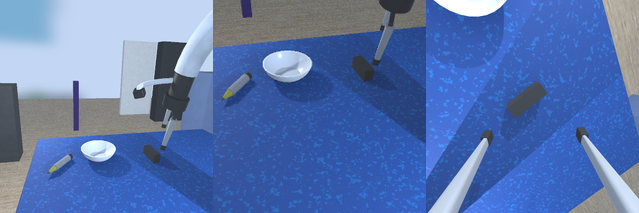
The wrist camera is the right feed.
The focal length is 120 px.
The distance of the spot at pixel (592,117) from the block near (526,99) is about 16.9 cm.
As far as I can tell, the block near (526,99) is 18.5 cm from the camera.
Of the spot at pixel (622,30) and the spot at pixel (592,117), the more remote from the camera is the spot at pixel (622,30).
The distance separating the spot at pixel (487,75) and the spot at pixel (590,8) is roughly 20.5 cm.
